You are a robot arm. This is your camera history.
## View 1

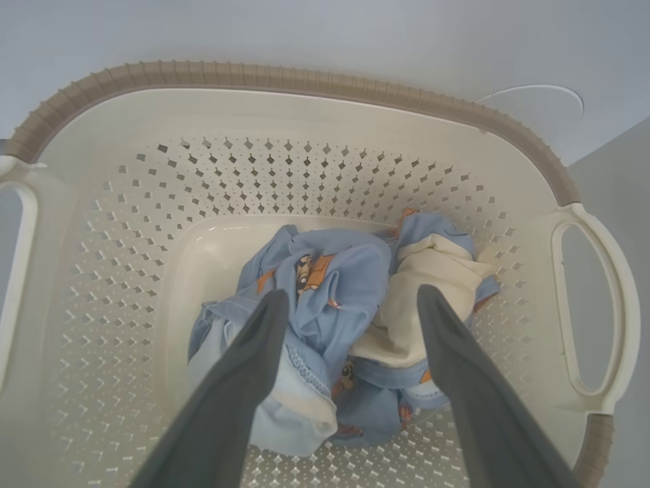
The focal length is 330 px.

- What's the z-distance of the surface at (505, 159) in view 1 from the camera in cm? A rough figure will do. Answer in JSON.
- {"answer_cm": 20}
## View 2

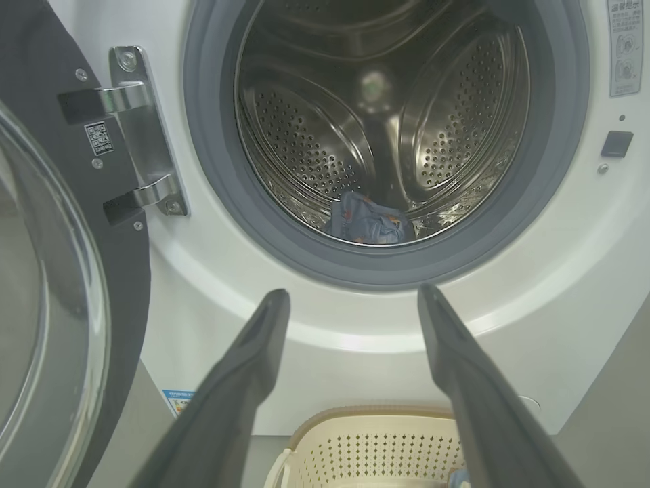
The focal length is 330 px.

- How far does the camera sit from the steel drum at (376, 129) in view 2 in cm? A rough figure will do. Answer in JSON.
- {"answer_cm": 56}
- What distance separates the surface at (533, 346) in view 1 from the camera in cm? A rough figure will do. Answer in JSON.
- {"answer_cm": 22}
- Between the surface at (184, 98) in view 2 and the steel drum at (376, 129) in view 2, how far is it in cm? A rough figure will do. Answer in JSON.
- {"answer_cm": 38}
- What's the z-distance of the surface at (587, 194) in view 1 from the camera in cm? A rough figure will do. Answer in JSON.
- {"answer_cm": 33}
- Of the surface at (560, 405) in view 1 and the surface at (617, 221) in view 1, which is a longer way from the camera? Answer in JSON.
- {"answer": "surface at (617, 221) in view 1"}
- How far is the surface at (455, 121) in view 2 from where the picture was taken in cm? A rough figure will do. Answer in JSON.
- {"answer_cm": 55}
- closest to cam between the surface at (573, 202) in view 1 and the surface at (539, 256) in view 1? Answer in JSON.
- {"answer": "surface at (573, 202) in view 1"}
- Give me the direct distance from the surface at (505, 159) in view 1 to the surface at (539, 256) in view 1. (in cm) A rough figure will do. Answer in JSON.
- {"answer_cm": 7}
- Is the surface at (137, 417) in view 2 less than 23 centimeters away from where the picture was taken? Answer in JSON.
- {"answer": false}
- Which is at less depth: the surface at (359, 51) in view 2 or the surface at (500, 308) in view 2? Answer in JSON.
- {"answer": "surface at (500, 308) in view 2"}
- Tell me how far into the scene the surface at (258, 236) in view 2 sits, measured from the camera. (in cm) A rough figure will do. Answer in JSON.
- {"answer_cm": 32}
